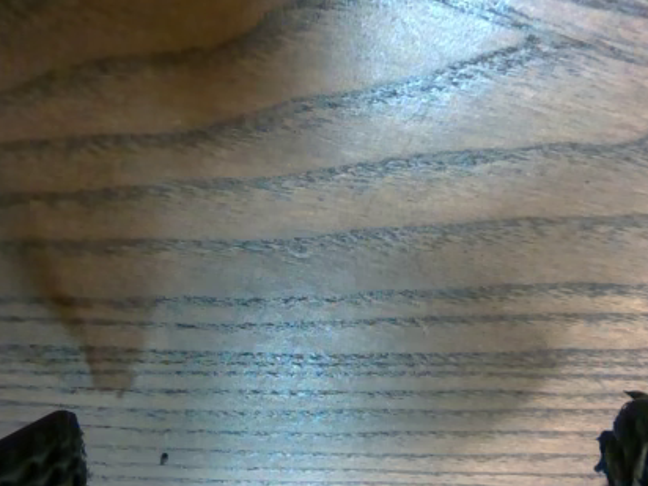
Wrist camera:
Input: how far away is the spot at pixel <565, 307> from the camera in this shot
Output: Its depth is about 108 mm.
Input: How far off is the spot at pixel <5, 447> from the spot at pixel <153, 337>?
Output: Somewhere around 32 mm.
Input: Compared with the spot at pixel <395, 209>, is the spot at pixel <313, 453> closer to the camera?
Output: No
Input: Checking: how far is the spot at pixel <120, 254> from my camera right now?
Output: 95 mm or so.
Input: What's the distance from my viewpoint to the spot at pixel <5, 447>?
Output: The depth is 76 mm.
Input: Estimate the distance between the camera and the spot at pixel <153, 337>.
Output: Depth: 103 mm.
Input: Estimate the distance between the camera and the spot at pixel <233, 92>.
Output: The camera is 84 mm from the spot at pixel <233, 92>.
